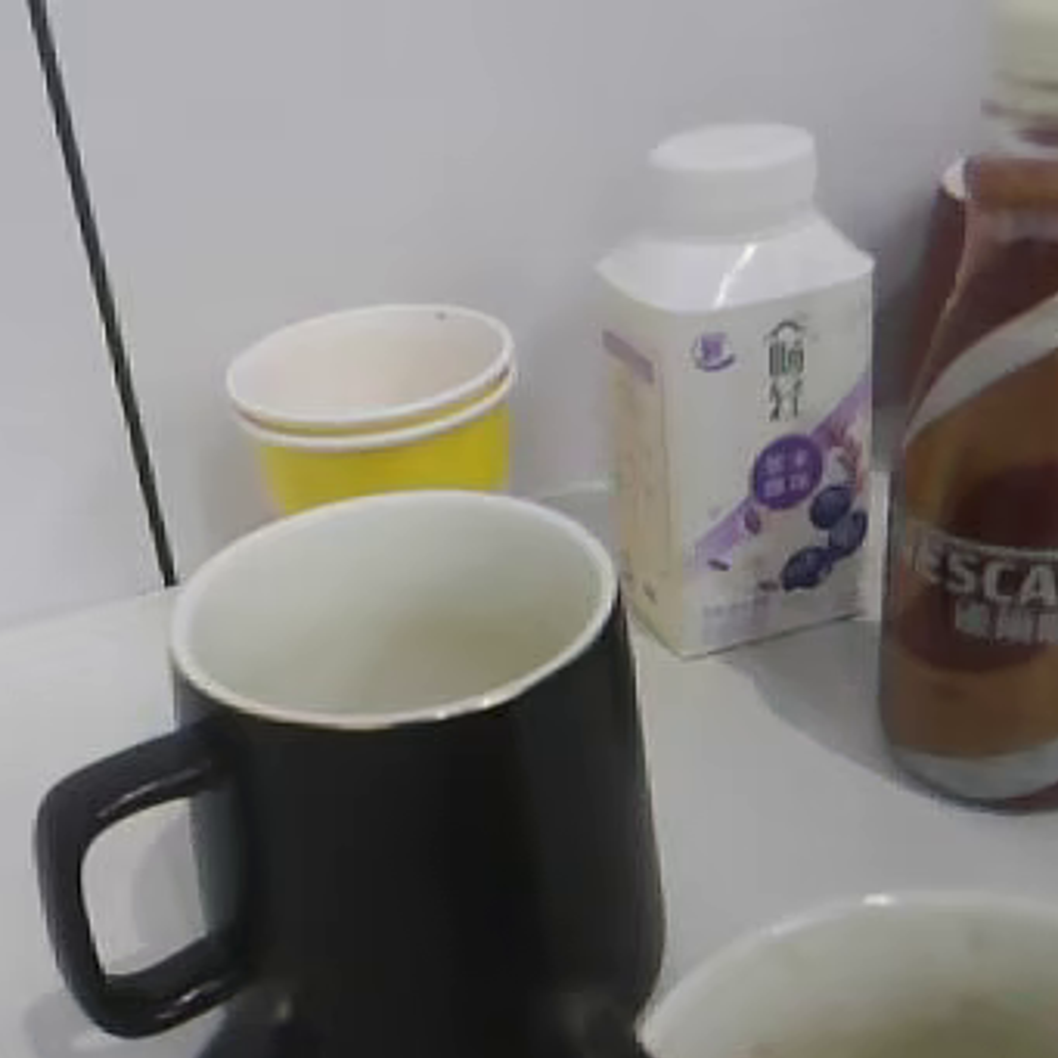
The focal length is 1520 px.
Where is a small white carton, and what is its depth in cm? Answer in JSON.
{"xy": [736, 389], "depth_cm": 36.7}
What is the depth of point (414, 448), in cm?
36.0
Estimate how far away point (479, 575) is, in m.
0.299
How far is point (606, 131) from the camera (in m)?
0.449
